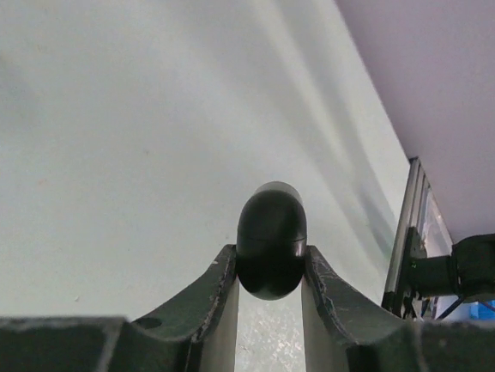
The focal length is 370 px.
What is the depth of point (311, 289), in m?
0.105
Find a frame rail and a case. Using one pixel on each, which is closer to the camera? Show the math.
Frame rail: at (407, 210), depth: about 67.3 cm
Case: at (272, 228), depth: about 12.3 cm
Compare the depths: 12.3 < 67.3
Answer: case
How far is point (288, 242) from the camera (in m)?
0.122
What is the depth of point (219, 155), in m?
0.311
